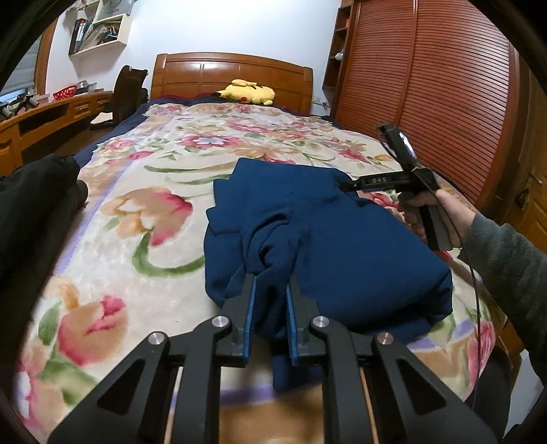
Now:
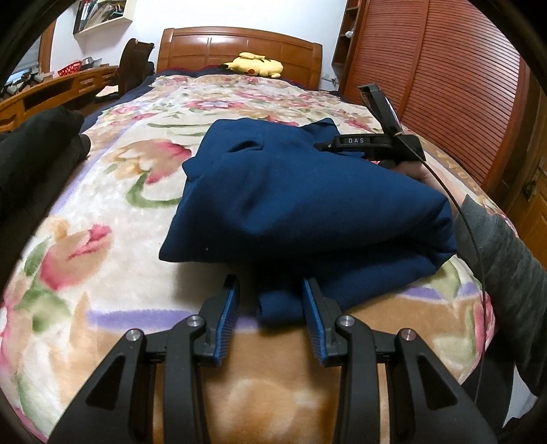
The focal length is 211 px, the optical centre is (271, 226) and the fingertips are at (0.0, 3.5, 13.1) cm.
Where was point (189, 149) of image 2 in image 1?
[190, 202]
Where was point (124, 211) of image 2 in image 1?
[134, 280]
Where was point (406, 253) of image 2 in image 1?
[410, 315]
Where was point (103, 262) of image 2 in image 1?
[124, 341]
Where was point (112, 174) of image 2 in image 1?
[114, 231]
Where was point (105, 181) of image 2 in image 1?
[108, 239]
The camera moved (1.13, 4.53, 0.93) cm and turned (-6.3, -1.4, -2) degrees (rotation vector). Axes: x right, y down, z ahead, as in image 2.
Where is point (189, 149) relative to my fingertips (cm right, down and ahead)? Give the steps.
In image 1: (190, 202)
Lens distortion: too large to triangulate
Depth by eye ≈ 29.3 cm
Right of the camera ≈ -12.7 cm
Down from the camera ≈ -12.0 cm
From the fingertips = (right, down, depth) - fingertips = (-12.7, -12.0, 29.3) - (0.0, 3.5, 13.1) = (-12.7, -15.5, 16.2) cm
Would the fingertips close on that exact spot? no
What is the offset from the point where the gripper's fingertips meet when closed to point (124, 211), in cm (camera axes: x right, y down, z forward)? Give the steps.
In image 1: (134, 280)
Lens distortion: too large to triangulate
Depth by eye ≈ 17.2 cm
Right of the camera ≈ -14.6 cm
Down from the camera ≈ -1.5 cm
From the fingertips = (right, down, depth) - fingertips = (-14.6, -1.5, 17.2) - (0.0, 3.5, 13.1) = (-14.6, -5.0, 4.1) cm
Would the fingertips close on that exact spot? no
